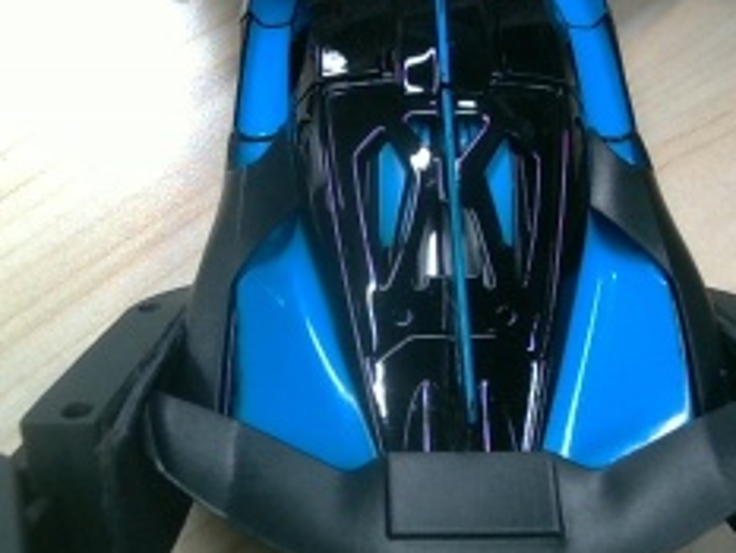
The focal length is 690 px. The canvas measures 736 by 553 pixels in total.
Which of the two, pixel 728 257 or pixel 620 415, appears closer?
pixel 620 415

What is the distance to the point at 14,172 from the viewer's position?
5.16 inches

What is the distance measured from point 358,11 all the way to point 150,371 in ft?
0.175

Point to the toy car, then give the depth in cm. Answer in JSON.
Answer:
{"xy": [450, 225], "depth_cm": 7.6}

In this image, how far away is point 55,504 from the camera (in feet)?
0.209

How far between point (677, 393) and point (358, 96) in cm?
4.9

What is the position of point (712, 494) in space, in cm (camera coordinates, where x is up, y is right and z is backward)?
(-2.0, 3.1, -6.1)

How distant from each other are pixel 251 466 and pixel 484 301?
0.029 metres

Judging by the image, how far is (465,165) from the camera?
0.079 meters

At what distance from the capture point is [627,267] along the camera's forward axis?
77 millimetres

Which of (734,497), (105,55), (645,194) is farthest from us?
(105,55)

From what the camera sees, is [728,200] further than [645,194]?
Yes

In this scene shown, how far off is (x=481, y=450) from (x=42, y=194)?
3.95 inches

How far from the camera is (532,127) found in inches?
3.23

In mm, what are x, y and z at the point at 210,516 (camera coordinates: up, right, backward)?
(-34, -22, -96)

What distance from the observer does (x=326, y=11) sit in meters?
0.093

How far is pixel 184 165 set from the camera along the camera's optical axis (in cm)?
13.1

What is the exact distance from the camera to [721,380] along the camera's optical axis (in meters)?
0.073
